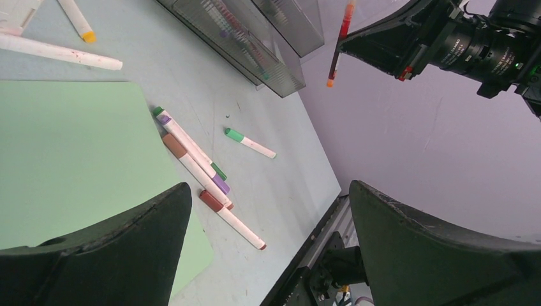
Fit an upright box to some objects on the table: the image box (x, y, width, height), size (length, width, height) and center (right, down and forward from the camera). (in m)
white marker: [159, 116, 71, 78], [0.120, 0.011, 0.016], [-0.091, 0.006, 0.334] m

